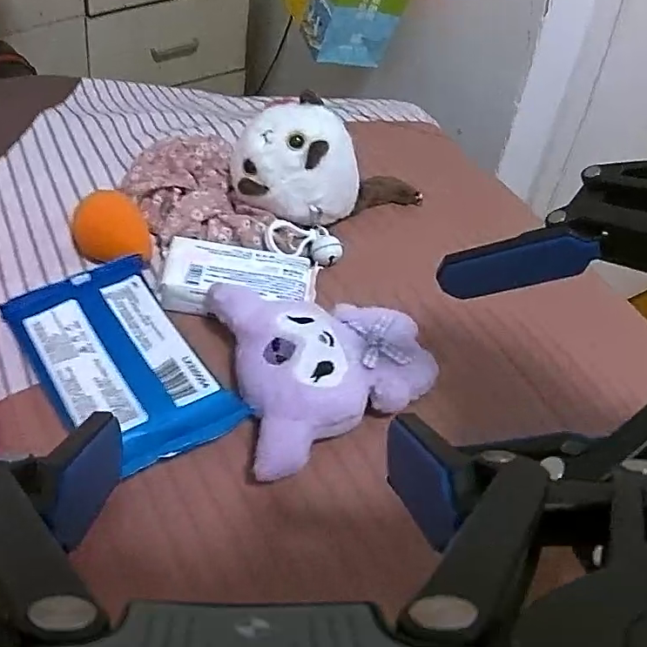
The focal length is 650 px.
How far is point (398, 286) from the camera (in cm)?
38.4
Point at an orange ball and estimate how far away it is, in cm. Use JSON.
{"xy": [109, 225], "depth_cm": 35.8}
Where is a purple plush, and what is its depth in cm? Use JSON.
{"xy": [316, 357], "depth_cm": 29.2}
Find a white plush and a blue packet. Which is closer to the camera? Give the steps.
White plush: pixel (292, 164), depth ~ 36.9 cm
Blue packet: pixel (119, 357), depth ~ 30.2 cm
Depths: 30.2 < 36.9
Closer to the camera: blue packet
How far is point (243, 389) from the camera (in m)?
0.294
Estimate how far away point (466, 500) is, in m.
0.099
